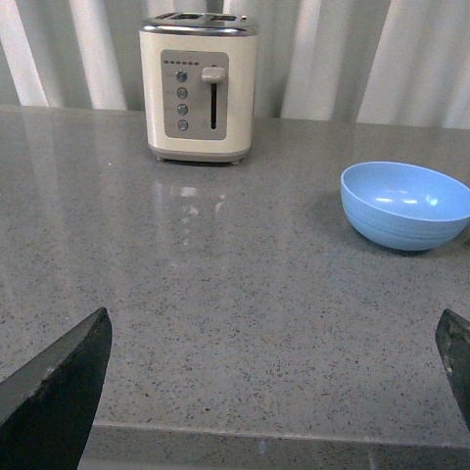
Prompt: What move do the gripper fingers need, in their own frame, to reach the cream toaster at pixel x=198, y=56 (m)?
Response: left 0.051 m, up 0.028 m, forward 0.439 m

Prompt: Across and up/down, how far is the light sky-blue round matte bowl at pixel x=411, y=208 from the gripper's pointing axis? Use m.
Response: right 0.192 m, down 0.118 m

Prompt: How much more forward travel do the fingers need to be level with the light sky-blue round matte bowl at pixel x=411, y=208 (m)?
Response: 0.321 m

